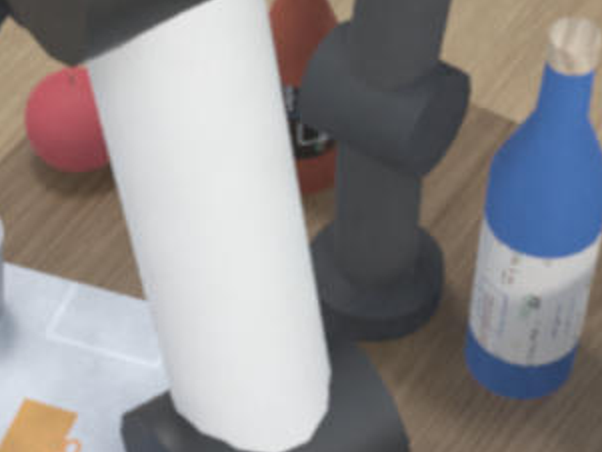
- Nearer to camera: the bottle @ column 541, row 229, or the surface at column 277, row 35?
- The bottle @ column 541, row 229
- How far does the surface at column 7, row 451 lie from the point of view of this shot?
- 1094mm
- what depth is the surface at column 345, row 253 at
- 1128mm
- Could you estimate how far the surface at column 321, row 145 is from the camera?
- 1215mm
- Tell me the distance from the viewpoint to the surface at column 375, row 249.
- 1108mm
